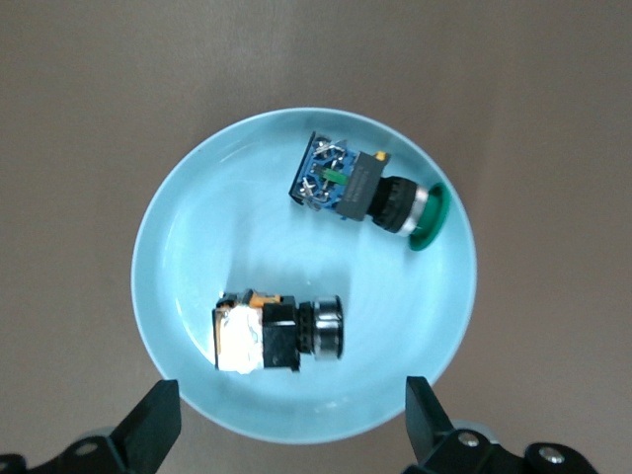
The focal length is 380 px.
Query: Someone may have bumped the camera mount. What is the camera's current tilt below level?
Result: ~80°.
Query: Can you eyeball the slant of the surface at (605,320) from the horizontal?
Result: ~0°.
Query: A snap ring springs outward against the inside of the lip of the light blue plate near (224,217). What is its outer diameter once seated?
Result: ~178 millimetres.
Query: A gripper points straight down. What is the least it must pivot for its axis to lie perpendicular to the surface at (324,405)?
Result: ~30°.
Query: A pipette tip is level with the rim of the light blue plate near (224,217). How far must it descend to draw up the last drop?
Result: ~19 millimetres.
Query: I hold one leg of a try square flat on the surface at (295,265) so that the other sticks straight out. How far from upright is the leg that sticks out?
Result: ~0°.
